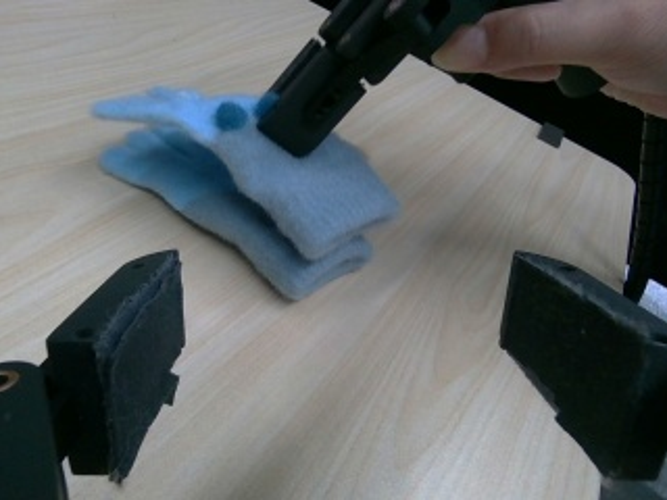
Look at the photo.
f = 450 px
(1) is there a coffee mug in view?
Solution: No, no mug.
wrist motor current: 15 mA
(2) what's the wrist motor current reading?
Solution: The wrist motor current is 15 mA.
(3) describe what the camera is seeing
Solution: A hand holds a black tool against a stack of light blue knitted gloves on a wood-grain table, with dark gripper jaws at either side of the view.
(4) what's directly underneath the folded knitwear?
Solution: A light wood-grain table.
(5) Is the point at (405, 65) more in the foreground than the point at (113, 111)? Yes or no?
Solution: no
